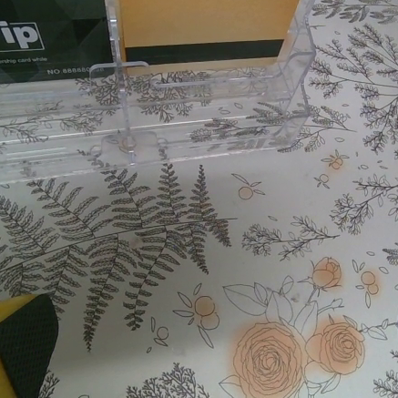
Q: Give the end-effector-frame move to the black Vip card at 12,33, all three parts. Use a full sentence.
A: Using the gripper's own axes, the move from the fingertips to the black Vip card at 12,33 is 93 mm to the left, 62 mm up and 96 mm forward.
